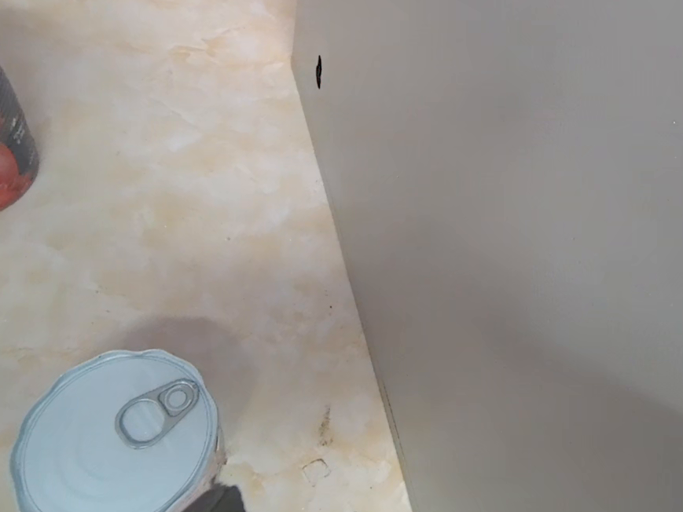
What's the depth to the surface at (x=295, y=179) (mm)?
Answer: 409
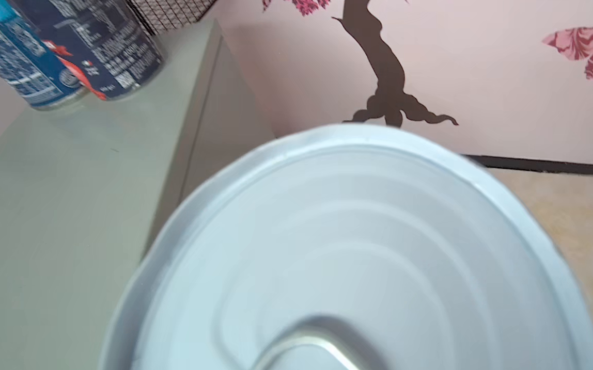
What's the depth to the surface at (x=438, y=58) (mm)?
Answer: 510
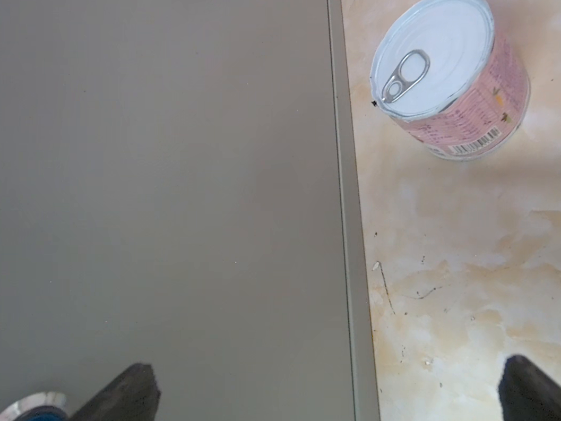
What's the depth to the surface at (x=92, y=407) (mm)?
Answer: 85
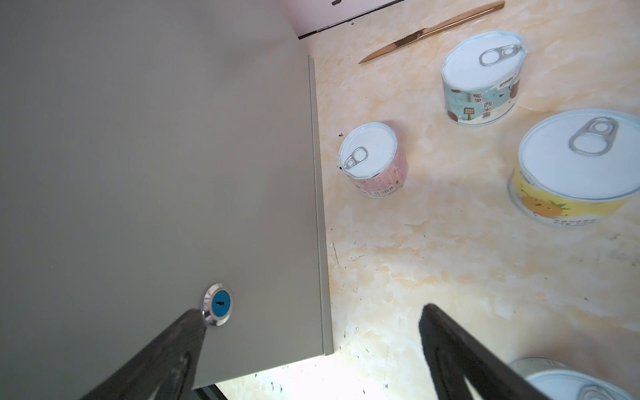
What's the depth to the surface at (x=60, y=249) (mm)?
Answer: 100
